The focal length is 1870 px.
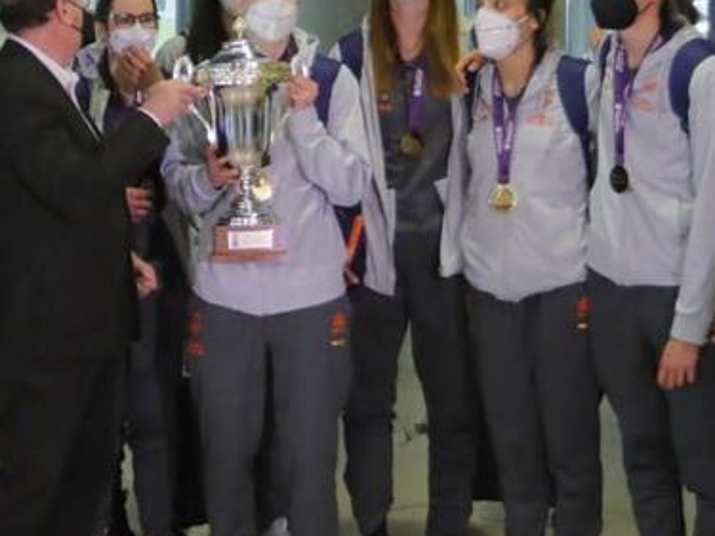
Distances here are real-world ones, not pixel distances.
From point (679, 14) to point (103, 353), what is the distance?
172 centimetres

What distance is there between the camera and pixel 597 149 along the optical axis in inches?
195

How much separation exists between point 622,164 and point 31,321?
155cm

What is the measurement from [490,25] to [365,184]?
2.10ft

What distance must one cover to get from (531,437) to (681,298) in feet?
2.44

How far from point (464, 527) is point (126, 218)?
1554 mm

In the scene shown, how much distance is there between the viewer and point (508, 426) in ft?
17.0

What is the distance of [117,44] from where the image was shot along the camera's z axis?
17.1ft

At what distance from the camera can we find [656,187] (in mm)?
4773

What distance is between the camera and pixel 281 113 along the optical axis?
4682 millimetres

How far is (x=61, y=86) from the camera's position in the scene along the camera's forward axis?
4.46 m

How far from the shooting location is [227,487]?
16.1ft

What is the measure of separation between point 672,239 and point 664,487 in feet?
2.15

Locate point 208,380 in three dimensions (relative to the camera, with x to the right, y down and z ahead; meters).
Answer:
(-0.39, 0.29, 4.84)

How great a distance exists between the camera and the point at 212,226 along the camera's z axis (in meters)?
4.77

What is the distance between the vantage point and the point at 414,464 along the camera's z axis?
24.6 feet

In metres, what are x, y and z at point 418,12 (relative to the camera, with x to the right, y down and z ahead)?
(0.17, -0.71, 5.24)

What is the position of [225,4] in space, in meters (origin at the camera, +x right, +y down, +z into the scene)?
(-0.37, -0.74, 5.27)
